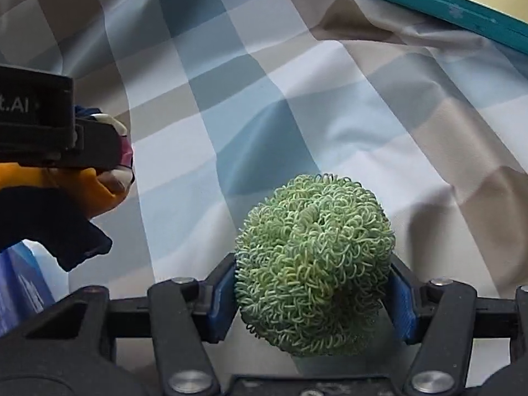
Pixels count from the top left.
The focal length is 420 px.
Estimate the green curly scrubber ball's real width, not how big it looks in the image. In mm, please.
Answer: 47
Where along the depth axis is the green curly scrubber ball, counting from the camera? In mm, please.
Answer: 111
